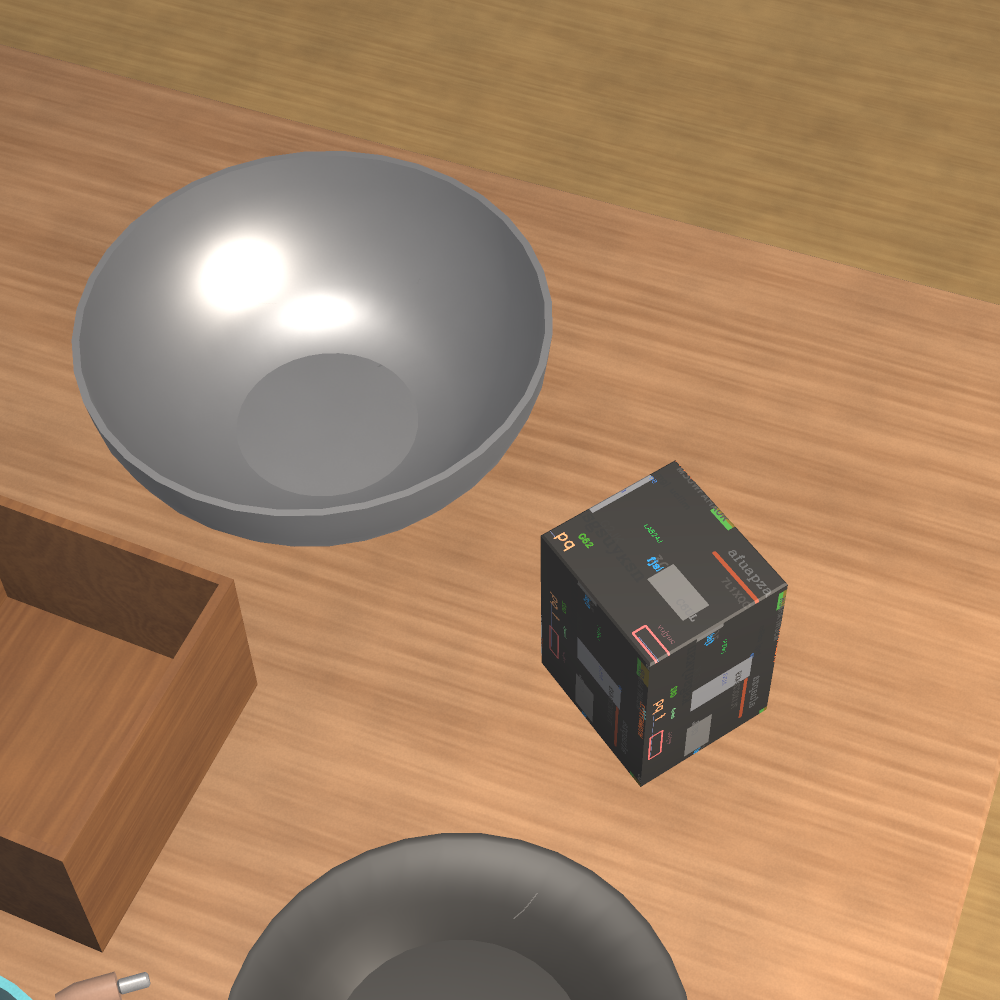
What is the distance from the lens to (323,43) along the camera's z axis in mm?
1967

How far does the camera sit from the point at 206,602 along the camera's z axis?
741 mm

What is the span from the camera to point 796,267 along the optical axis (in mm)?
909

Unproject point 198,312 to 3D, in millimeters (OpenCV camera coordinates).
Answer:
(-129, -80, 869)

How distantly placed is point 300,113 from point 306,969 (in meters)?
1.321

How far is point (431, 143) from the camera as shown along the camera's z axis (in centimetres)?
188.3

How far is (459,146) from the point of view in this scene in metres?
1.880

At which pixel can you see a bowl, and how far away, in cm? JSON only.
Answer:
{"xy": [314, 346], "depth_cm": 88.1}

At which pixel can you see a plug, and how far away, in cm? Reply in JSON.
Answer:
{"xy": [104, 987], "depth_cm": 70.3}

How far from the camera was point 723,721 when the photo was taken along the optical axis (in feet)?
2.488

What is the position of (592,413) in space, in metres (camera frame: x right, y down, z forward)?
(0.039, -0.037, 0.862)

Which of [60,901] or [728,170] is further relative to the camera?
[728,170]

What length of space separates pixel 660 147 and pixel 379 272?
40.82 inches

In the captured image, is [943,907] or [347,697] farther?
[347,697]

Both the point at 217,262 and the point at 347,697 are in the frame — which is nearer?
the point at 347,697

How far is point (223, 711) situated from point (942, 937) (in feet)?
0.902

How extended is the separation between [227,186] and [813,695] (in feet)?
1.064

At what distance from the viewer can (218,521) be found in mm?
763

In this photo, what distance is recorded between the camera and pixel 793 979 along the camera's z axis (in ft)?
2.335
